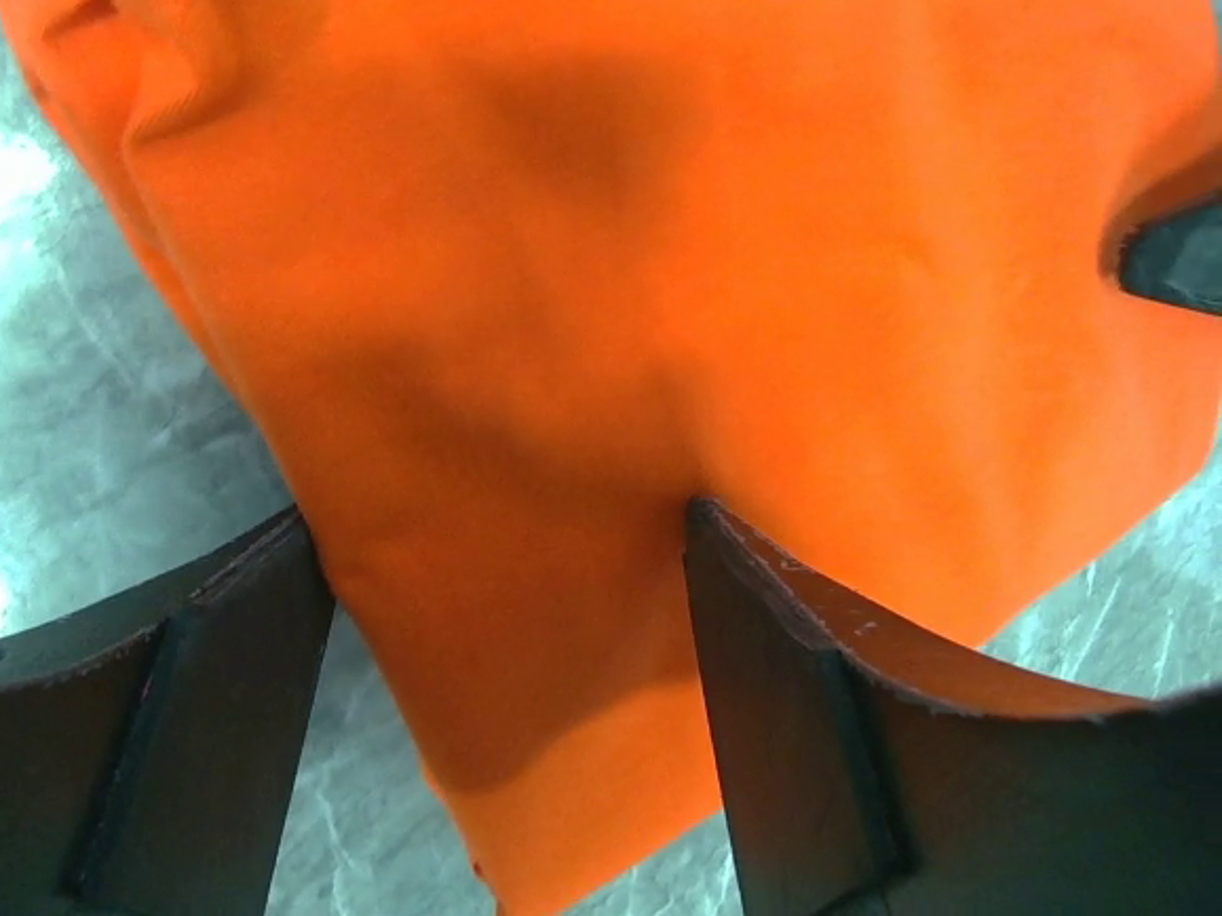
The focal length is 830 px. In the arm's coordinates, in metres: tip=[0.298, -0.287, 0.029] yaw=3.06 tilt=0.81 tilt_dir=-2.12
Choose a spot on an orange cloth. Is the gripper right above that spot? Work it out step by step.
Orange cloth: pixel (568, 218)
Where the gripper would land: (510, 512)
Error right in the image ≈ 0.004 m
Error up in the image ≈ 0.051 m
Image right, in the arm's axes = (cos(yaw), sin(yaw)) = (cos(3.06), sin(3.06)) = (-0.997, 0.082)
Image up, in the arm's axes = (-sin(yaw), cos(yaw)) = (-0.082, -0.997)
Move = error right × image right + error up × image up = 0.004 × (-0.997, 0.082) + 0.051 × (-0.082, -0.997) = (-0.008, -0.051) m
New position = tip + move = (0.298, -0.287) + (-0.008, -0.051) = (0.290, -0.338) m
Distance to move = √((-0.008)² + (-0.051)²) = 0.052 m
Lined up (within 0.02 m)? 0.052 ≥ 0.02, so no
